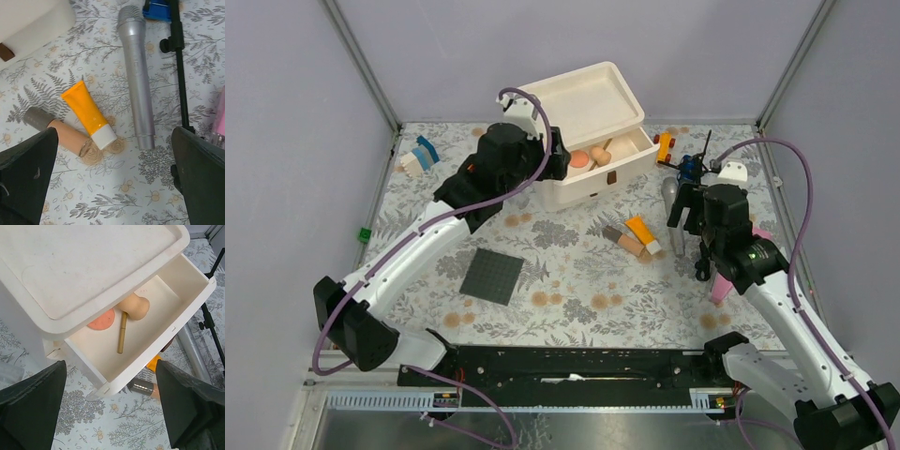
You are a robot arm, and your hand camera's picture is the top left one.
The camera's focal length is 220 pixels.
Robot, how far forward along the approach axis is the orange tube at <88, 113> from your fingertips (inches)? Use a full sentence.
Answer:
Ignoring sideways offset, the orange tube at <88, 113> is ahead of the fingertips along the gripper's pointing direction by 5.3 inches.
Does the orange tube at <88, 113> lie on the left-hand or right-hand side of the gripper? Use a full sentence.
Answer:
Aligning the TCP with the orange tube at <88, 113> requires a shift to the left.
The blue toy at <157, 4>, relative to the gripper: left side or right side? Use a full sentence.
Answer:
The blue toy at <157, 4> is positioned to the gripper's right.
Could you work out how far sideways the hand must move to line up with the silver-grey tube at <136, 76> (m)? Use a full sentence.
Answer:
The TCP must translate sideways to align with the silver-grey tube at <136, 76>, by 0.033 metres right.
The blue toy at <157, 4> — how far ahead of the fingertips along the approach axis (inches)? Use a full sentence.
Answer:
For the fingertips to be even with the blue toy at <157, 4>, the arm must advance 11.2 inches.
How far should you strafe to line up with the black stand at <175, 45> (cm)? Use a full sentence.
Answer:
The arm's lateral step to align the jaws with the black stand at <175, 45> is 8.8 centimetres right.
